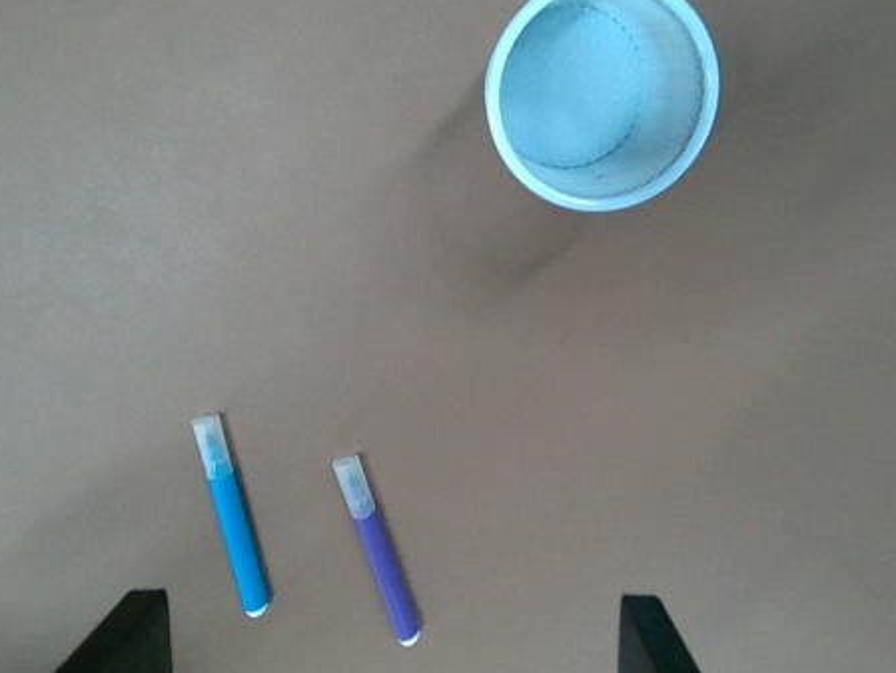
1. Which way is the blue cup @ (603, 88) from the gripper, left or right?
Right
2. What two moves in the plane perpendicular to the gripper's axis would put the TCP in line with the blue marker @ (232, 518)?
Left: 0.116m / down: 0.083m
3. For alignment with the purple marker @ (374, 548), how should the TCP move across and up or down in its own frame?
Left: 0.034m / down: 0.104m
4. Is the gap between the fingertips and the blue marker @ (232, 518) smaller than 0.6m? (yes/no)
Yes
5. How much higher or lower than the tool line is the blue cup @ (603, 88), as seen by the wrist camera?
Up: 0.154m
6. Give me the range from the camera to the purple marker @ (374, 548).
0.460m
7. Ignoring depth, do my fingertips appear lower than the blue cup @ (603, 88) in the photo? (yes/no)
Yes
